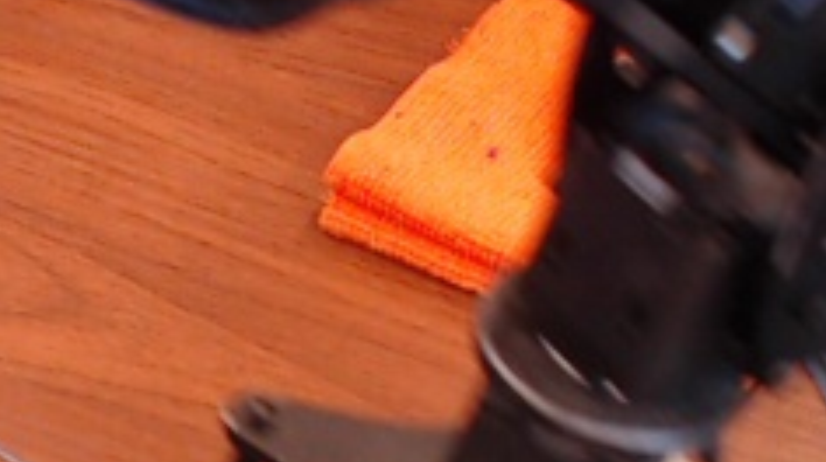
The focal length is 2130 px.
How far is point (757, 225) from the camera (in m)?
0.28
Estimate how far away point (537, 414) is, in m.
0.30
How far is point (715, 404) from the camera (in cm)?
30.1
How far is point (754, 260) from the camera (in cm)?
27.9
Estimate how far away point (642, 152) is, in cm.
28.3
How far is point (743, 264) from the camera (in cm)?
27.8
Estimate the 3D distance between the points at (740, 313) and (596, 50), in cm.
4.0
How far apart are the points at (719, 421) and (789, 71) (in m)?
0.07
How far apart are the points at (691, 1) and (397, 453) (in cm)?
12.7
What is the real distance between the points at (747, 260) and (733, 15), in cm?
5.5
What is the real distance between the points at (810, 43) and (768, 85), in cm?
0.6
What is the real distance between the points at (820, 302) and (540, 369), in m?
0.04
